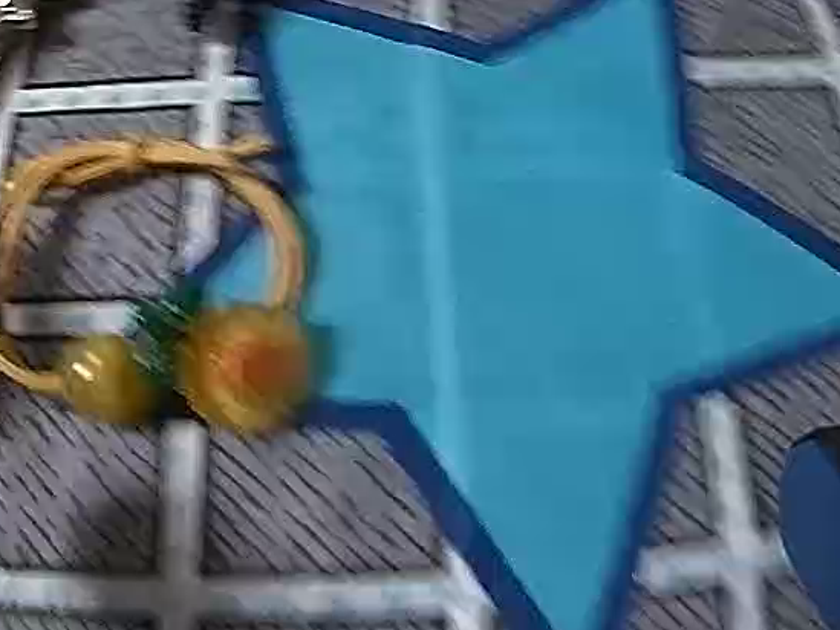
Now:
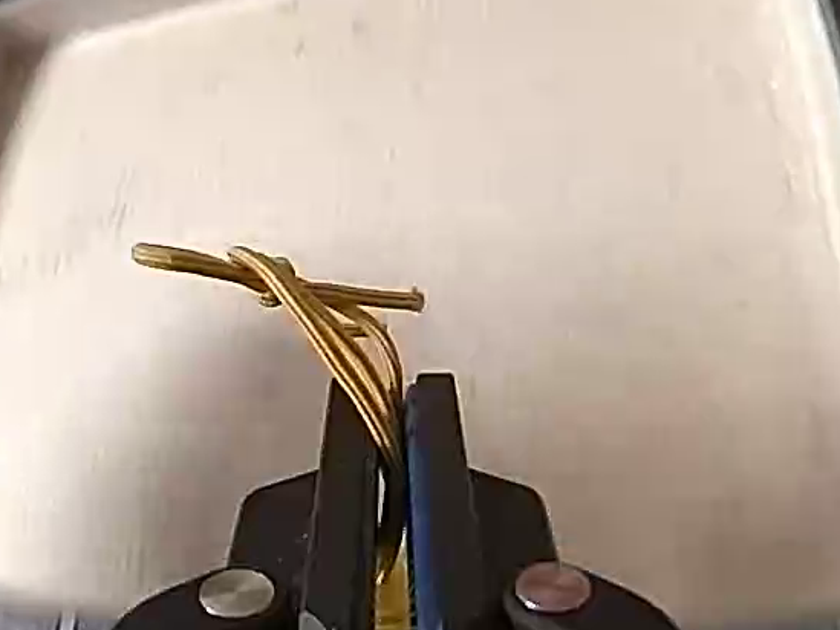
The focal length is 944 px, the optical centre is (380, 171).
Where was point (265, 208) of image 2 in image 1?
out of view
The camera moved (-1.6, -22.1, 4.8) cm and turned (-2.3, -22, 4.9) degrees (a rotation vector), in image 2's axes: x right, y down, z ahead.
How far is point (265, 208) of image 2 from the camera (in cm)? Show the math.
Same point in image 1: out of view, so can't triangulate
Estimated depth ≈ 26.8 cm
